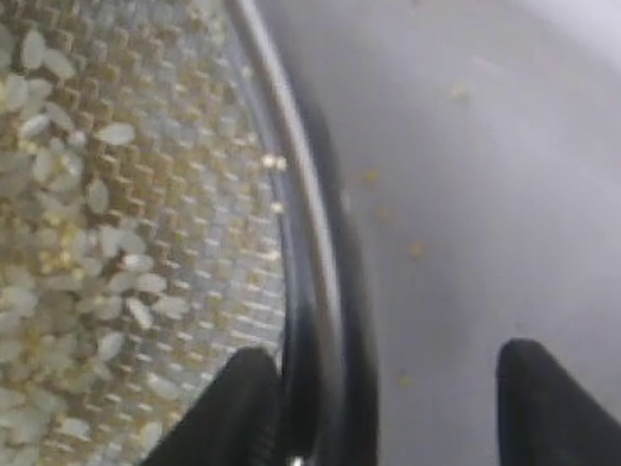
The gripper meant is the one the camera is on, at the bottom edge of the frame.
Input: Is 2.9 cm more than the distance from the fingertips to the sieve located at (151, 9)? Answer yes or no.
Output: No
